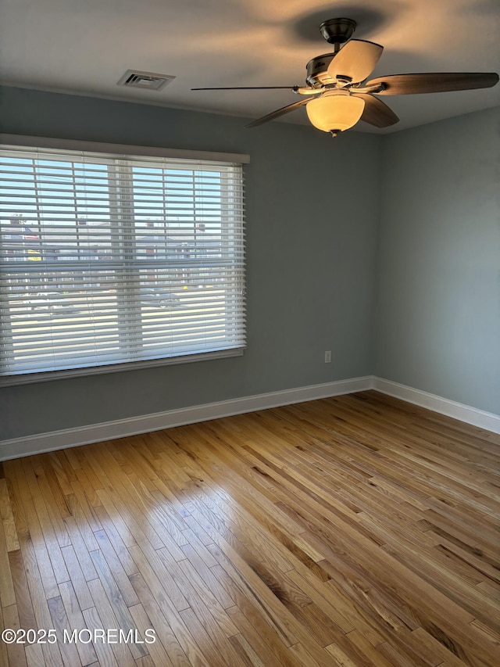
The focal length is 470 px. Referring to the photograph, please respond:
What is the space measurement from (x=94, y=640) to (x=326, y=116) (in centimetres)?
233

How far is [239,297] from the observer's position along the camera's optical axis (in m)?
4.00

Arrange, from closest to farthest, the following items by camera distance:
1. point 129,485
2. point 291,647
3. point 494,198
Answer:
point 291,647 < point 129,485 < point 494,198

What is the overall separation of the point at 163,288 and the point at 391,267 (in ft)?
7.47

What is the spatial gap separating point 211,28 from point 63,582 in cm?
260

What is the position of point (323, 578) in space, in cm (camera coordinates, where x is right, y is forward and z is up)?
(33, 213, -110)

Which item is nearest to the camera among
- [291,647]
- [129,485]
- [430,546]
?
[291,647]

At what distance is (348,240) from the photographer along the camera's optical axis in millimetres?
4535

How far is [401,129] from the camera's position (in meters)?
4.30

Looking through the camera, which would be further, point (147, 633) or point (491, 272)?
point (491, 272)

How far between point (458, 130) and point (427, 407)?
2.36 meters

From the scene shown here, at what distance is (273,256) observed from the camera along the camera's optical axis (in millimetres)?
4129

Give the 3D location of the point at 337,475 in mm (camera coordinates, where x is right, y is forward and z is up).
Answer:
(570, 3078, -916)

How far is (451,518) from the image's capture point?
259cm

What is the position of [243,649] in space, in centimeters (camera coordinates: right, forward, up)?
(-2, 175, -116)

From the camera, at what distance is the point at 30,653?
5.69 feet

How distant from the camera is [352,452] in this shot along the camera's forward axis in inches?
135

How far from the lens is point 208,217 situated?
376cm

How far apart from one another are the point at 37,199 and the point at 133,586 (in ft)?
7.93

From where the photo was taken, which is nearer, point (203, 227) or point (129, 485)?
point (129, 485)

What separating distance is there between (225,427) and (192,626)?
6.69ft

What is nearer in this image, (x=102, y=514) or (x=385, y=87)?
(x=385, y=87)

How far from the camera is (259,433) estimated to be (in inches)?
147
